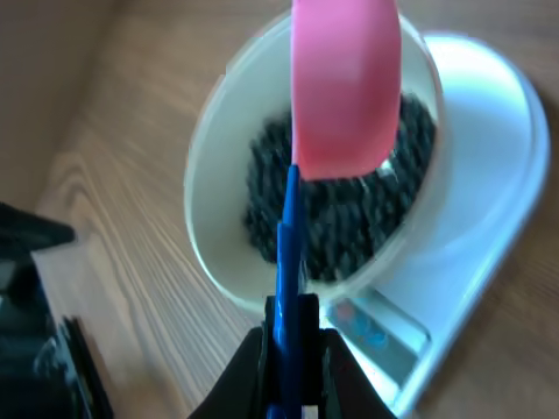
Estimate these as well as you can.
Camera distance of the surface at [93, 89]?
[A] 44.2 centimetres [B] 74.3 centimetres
B
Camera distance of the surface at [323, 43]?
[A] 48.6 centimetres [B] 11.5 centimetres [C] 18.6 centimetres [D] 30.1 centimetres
B
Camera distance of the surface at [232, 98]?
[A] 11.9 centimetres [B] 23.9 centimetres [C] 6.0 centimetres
B
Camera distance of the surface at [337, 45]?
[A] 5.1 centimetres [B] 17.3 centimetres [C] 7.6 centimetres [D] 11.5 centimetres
D
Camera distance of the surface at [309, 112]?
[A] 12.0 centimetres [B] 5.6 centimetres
A
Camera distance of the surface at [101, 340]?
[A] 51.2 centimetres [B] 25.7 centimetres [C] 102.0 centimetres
A
